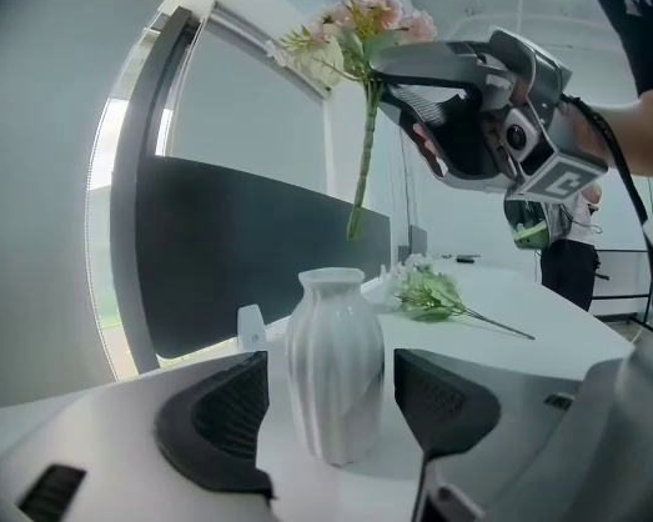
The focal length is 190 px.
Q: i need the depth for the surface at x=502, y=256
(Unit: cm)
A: ~144.8 centimeters.
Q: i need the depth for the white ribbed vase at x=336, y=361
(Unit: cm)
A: ~8.2 centimeters.
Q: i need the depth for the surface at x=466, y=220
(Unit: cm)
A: ~160.0 centimeters.
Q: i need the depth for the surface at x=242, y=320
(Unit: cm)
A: ~24.8 centimeters.
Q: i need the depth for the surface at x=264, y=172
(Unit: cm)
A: ~56.0 centimeters.
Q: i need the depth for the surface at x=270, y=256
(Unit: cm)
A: ~29.0 centimeters.
